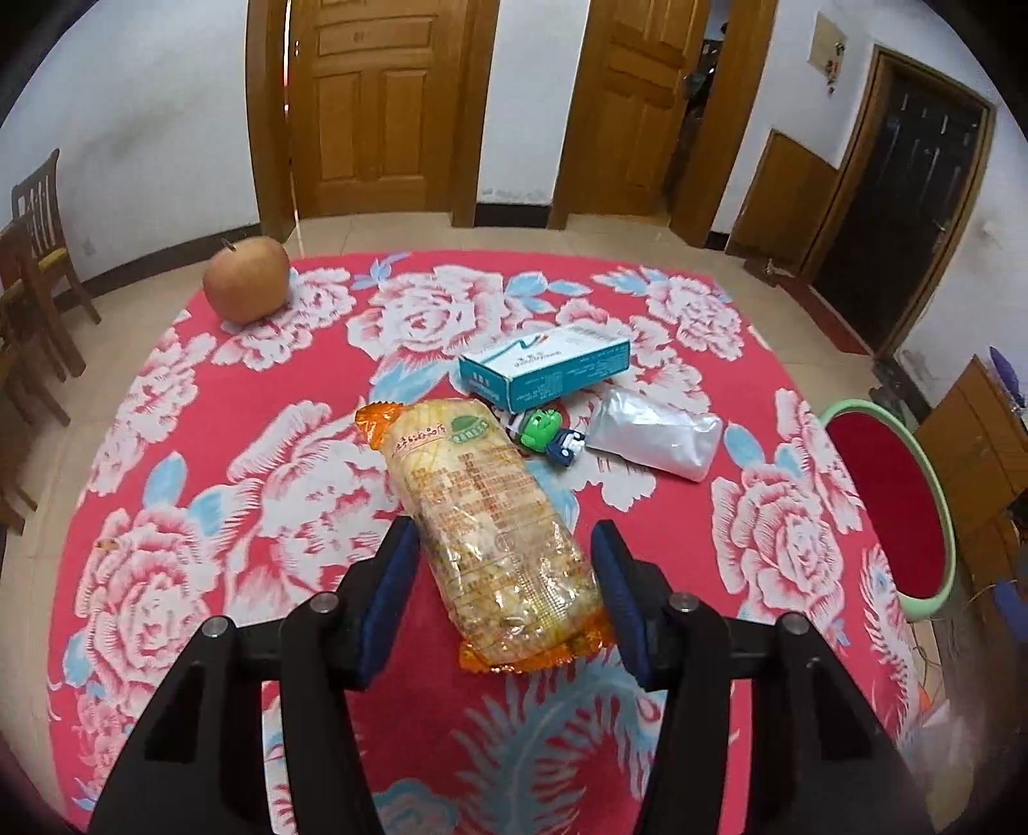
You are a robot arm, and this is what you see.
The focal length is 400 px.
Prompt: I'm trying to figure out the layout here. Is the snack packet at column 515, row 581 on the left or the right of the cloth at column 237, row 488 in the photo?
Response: Right

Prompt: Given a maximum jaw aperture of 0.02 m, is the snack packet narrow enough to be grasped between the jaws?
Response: No

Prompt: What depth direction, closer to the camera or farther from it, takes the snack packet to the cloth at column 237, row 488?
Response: Farther

